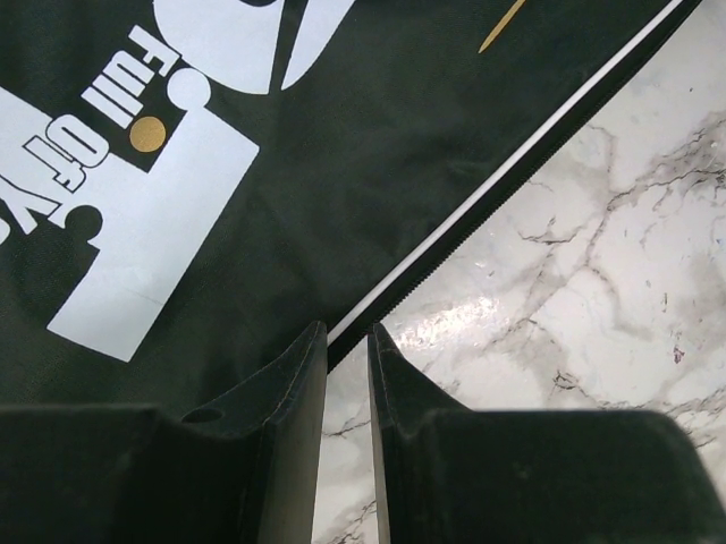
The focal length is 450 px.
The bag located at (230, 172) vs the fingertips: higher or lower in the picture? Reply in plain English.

The bag located at (230, 172) is higher in the picture.

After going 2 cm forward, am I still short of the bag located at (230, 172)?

Yes.

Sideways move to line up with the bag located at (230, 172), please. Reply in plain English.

The lateral move that lines the hand up with the bag located at (230, 172) is 3.9 cm to the left.

